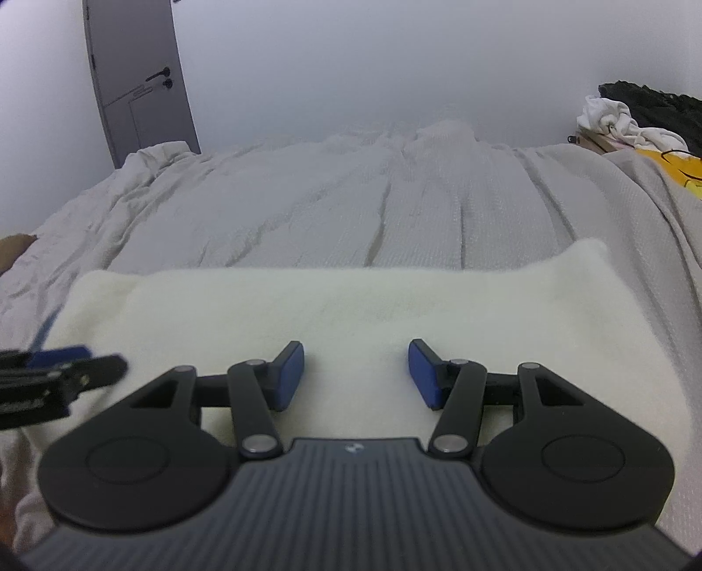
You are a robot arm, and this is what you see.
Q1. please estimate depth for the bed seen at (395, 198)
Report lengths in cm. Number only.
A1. 42.1

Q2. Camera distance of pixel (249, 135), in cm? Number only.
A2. 117.6

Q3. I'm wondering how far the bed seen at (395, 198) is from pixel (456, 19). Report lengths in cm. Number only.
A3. 76.4

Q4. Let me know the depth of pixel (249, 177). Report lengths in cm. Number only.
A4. 52.6

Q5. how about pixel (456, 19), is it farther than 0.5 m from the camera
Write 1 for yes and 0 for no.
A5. 1

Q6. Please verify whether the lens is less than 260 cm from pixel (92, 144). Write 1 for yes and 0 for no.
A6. 1

